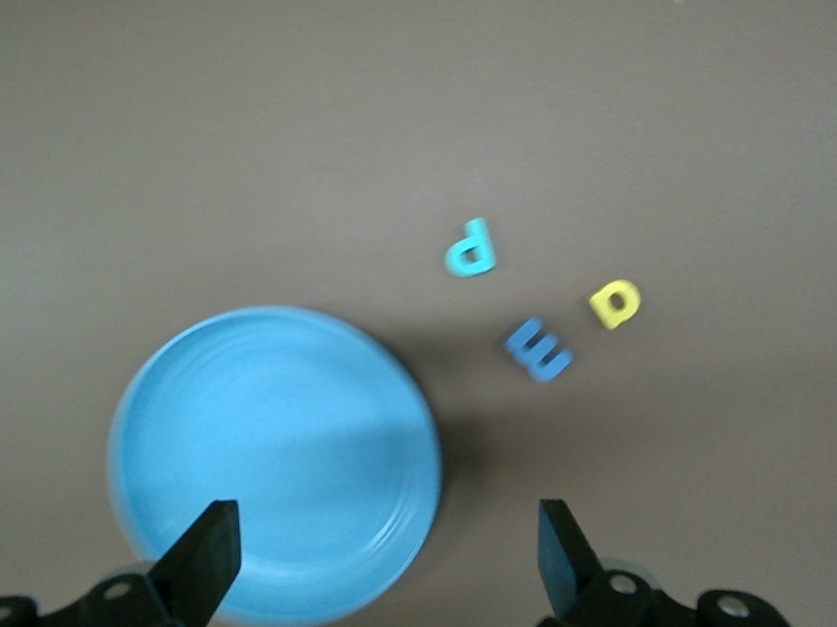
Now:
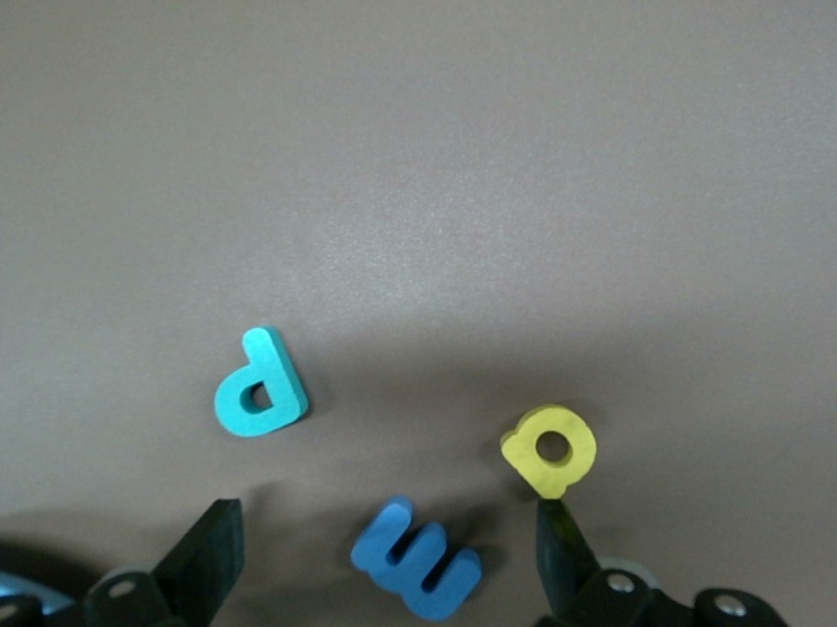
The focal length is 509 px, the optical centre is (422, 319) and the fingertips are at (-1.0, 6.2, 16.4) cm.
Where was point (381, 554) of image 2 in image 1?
[521, 344]
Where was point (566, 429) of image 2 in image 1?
[626, 292]
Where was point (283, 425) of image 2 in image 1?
[481, 271]
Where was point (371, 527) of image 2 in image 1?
[520, 328]
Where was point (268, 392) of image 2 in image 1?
[475, 254]
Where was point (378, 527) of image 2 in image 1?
[523, 328]
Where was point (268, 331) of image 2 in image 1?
[481, 220]
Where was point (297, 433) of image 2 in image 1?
[486, 277]
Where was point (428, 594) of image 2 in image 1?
[541, 368]
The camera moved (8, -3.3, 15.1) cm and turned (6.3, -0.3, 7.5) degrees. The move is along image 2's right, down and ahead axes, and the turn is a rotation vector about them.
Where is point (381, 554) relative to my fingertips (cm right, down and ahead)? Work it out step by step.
Same point in image 1: (521, 344)
Lens distortion: small
Without the rotation = (521, 344) rotated by (-6.3, 0.3, -7.5) degrees = (531, 387)
Shift in y = 387 - 554 = -167 px
Pixels from centre = 387 - 319 = 68 px
Depth = (focal length * move down - pixels from centre * move ahead) / shift = (509 * (-3.3) - 68 * 15.1) / (-167) = (-1679.7 - 1026.8) / (-167) = -2706.5 / (-167) = 16.2 cm
Right of the camera = (x - centre x) * depth / focal length = (381 - 422) * 16.2 / 509 = -1.3 cm
Down from the camera = (y - centre y) * depth / focal length = (554 - 319) * 16.2 / 509 = 7.5 cm
Offset = (right, down, depth) - fingertips = (-1.3, 7.5, 16.2) - (-1.0, 6.2, 16.4) = (-0.3, 1.3, -0.2) cm
Between the fingers? maybe
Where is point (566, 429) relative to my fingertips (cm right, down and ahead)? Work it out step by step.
Same point in image 1: (626, 292)
Lens distortion: small
Without the rotation = (626, 292) rotated by (-6.3, 0.3, -7.5) degrees = (627, 321)
Shift in y = 321 - 429 = -108 px
Pixels from centre = 321 - 319 = 2 px
Depth = (focal length * move down - pixels from centre * move ahead) / shift = (509 * (-3.3) - 2 * 15.1) / (-108) = (-1679.7 - 30.2) / (-108) = -1709.9 / (-108) = 15.8 cm
Right of the camera = (x - centre x) * depth / focal length = (566 - 422) * 15.8 / 509 = 4.5 cm
Down from the camera = (y - centre y) * depth / focal length = (429 - 319) * 15.8 / 509 = 3.4 cm
Offset = (right, down, depth) - fingertips = (4.5, 3.4, 15.8) - (-1.0, 6.2, 16.4) = (5.5, -2.8, -0.6) cm
Between the fingers? no
